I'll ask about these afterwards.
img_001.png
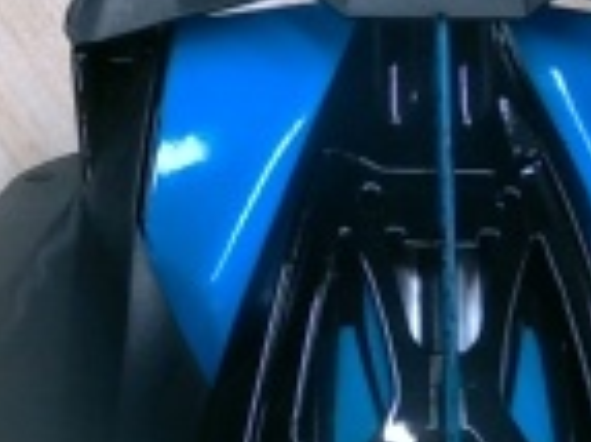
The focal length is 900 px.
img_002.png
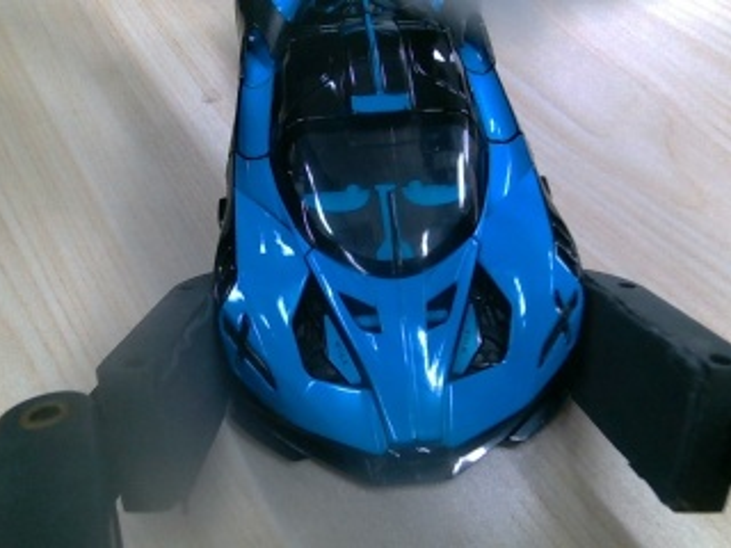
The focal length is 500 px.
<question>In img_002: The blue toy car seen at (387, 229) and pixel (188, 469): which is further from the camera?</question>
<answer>the blue toy car seen at (387, 229)</answer>
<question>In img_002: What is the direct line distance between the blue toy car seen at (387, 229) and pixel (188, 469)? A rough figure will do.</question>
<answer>~2 in</answer>
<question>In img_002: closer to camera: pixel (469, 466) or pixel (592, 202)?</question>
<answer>pixel (469, 466)</answer>
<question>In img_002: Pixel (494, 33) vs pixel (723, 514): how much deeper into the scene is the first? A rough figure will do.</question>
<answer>~3 in</answer>
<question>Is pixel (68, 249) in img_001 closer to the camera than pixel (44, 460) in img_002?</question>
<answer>no</answer>
